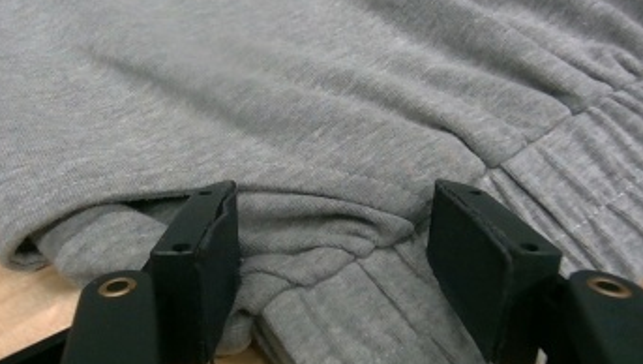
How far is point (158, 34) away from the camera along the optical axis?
14.1 cm

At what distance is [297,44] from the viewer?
0.476ft

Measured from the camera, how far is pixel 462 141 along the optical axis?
12.0 cm

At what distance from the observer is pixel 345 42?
5.85 inches

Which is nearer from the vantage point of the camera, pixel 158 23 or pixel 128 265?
pixel 128 265

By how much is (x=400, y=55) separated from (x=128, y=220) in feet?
0.346

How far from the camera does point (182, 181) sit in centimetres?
10.0

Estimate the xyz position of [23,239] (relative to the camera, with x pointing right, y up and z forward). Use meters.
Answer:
(-0.068, -0.013, 0.087)

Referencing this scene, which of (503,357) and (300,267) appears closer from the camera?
(503,357)

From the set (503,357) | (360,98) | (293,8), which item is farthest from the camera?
(293,8)

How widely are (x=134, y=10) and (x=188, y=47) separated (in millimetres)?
34

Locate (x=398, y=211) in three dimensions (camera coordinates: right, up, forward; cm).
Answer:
(1.9, -0.7, 10.2)

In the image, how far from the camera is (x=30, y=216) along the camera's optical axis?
87 millimetres

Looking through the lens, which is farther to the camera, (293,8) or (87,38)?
(293,8)

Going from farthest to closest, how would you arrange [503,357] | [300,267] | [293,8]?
[293,8] > [300,267] > [503,357]

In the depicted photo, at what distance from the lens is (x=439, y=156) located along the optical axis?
0.113m

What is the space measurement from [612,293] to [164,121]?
111 mm

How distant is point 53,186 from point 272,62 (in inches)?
2.99

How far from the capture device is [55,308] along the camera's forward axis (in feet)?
0.308

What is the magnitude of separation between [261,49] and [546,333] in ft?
0.380

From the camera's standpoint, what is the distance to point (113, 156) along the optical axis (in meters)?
0.103

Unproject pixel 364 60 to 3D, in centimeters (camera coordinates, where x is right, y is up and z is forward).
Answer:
(1.4, 4.1, 14.1)

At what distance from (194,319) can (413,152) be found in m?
0.073
